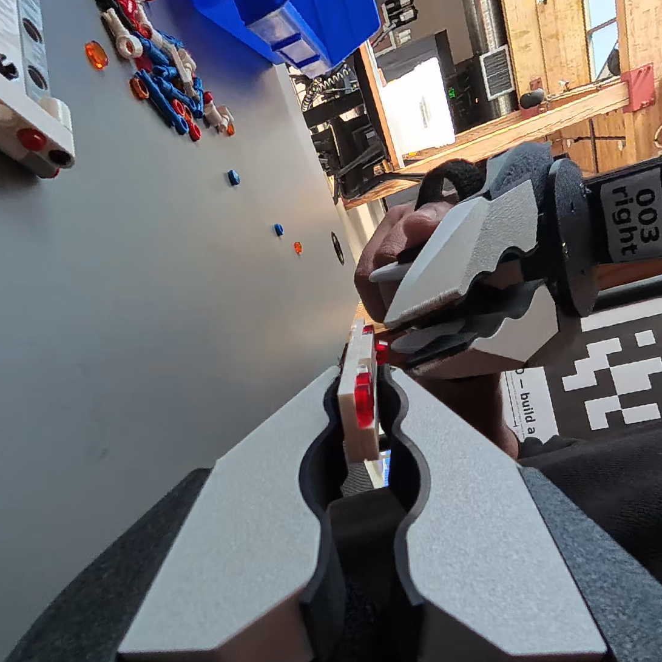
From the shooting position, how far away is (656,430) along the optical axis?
29.1 cm

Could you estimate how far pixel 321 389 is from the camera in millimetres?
123

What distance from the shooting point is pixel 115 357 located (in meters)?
0.157

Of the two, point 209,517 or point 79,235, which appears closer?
point 209,517

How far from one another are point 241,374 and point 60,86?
118mm

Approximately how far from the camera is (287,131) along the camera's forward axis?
1.597 ft

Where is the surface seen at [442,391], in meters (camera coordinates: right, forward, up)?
(0.070, 0.297, -0.040)

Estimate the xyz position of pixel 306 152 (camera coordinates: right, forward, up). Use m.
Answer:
(-0.021, 0.540, 0.170)

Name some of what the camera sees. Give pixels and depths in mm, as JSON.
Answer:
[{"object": "thin white brick strip", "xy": [359, 440], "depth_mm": 112}, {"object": "grey table", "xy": [42, 348], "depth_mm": 133}]

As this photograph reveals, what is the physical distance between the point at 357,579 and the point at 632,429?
0.239 meters

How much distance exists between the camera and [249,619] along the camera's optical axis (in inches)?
2.44

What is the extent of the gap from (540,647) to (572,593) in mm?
11

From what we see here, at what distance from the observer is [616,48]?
17.458ft

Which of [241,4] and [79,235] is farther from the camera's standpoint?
[241,4]

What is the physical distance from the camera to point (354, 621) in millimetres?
186

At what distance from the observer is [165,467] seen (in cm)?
15.8

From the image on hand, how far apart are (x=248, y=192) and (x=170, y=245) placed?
124 mm
